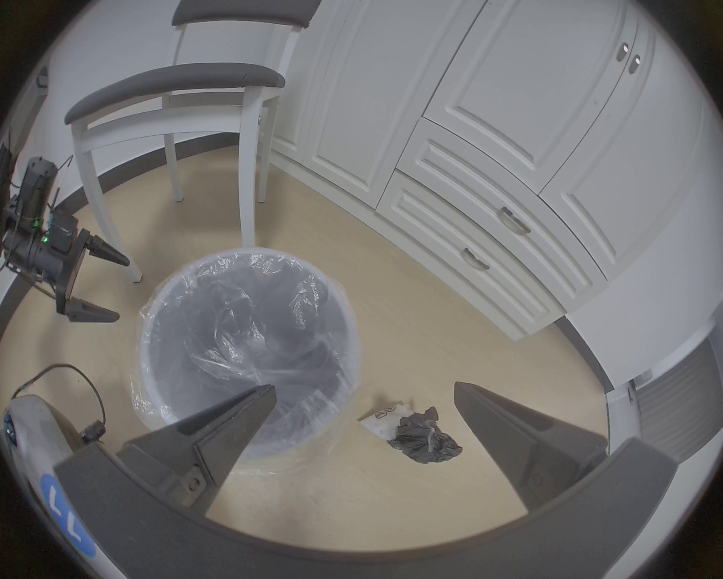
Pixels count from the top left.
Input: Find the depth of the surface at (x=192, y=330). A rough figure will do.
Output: 19 centimeters
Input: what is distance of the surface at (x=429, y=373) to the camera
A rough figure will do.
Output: 49 centimeters
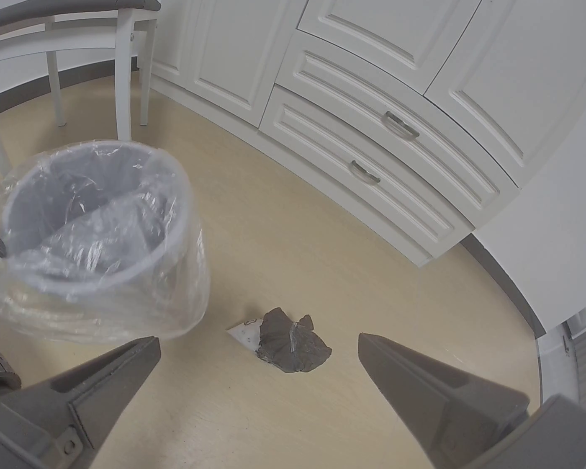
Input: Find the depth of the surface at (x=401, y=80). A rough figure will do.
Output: 48 centimeters
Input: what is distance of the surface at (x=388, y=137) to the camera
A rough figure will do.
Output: 58 centimeters
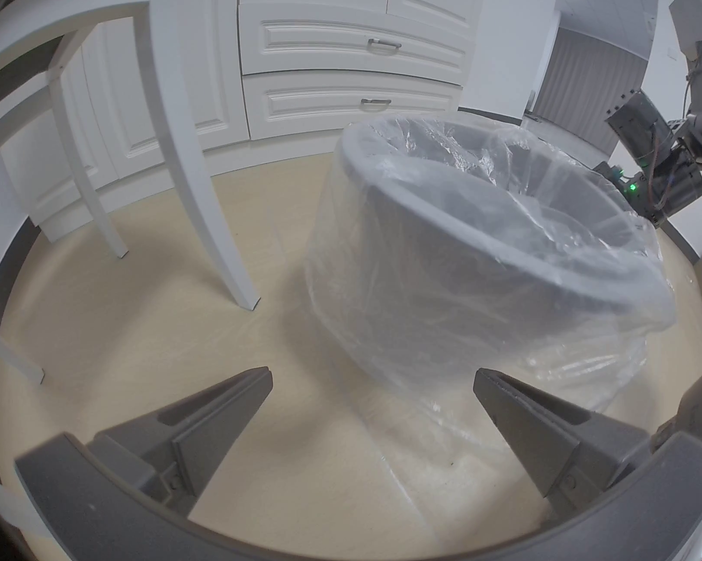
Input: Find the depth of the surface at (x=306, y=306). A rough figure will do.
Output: 32 centimeters
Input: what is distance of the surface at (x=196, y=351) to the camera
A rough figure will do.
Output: 27 centimeters
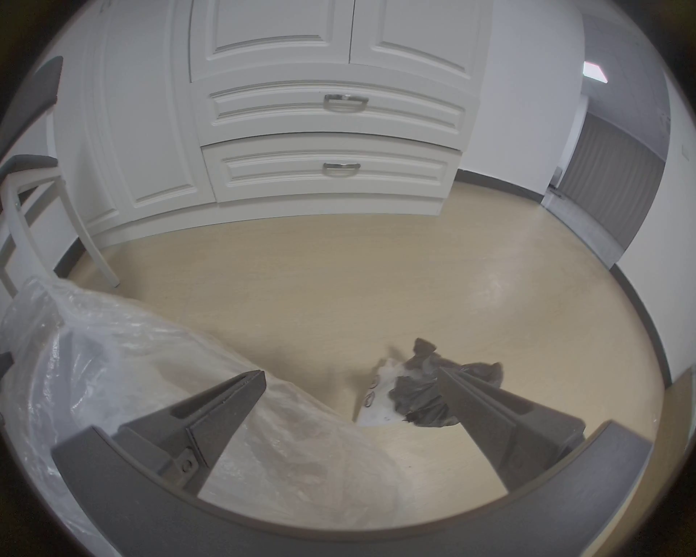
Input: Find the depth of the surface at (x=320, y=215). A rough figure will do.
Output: 62 centimeters
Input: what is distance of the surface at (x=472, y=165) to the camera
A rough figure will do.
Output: 104 centimeters
